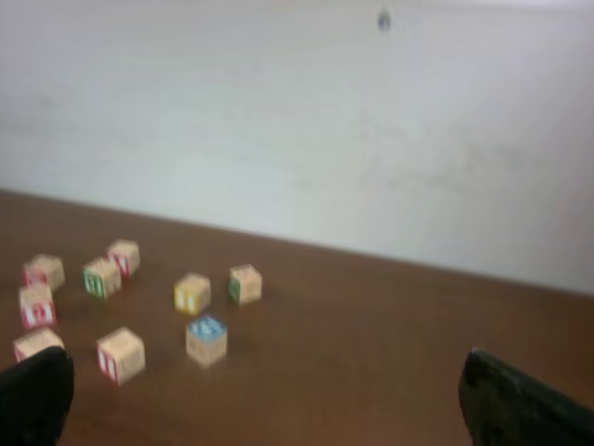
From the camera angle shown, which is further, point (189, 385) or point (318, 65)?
point (318, 65)

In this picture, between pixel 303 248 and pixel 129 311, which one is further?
pixel 303 248

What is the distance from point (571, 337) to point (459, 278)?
0.503 ft

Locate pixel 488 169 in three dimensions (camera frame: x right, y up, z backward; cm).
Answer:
(26.9, 7.6, -58.7)

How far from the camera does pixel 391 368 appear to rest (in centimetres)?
42.6

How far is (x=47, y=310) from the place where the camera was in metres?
0.402

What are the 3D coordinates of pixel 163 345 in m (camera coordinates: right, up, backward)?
(-0.139, -0.127, -0.408)

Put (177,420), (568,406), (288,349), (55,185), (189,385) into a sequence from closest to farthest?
(568,406)
(177,420)
(189,385)
(288,349)
(55,185)

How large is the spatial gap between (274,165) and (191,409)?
39.0 centimetres

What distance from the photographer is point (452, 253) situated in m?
0.644

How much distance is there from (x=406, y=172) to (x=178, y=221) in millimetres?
385

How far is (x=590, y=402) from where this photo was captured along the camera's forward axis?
42.3 centimetres

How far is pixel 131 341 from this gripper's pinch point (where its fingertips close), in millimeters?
316

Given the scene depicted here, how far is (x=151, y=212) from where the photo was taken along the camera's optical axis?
27.55 inches

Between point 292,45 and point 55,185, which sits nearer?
point 292,45

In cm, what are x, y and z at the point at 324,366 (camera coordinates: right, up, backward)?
(2.8, -14.6, -41.5)

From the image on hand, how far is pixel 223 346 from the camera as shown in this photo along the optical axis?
1.314 ft

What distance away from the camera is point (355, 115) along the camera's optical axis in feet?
1.923

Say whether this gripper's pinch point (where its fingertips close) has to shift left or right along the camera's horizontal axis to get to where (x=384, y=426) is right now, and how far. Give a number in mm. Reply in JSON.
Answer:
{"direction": "right", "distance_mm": 83}

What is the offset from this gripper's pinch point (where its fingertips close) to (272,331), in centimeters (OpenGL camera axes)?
(-2.0, -8.8, -35.8)

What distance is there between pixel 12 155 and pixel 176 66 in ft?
1.234

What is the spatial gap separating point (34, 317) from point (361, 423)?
342 millimetres

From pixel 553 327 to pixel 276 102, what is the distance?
0.480 metres

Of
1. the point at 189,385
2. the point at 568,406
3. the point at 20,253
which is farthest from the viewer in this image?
the point at 20,253

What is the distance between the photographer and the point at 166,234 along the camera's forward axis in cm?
63.6

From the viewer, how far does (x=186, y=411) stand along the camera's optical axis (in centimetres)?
33.8

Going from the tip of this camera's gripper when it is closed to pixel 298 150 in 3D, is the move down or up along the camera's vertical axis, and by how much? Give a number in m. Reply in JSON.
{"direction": "up", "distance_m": 0.145}
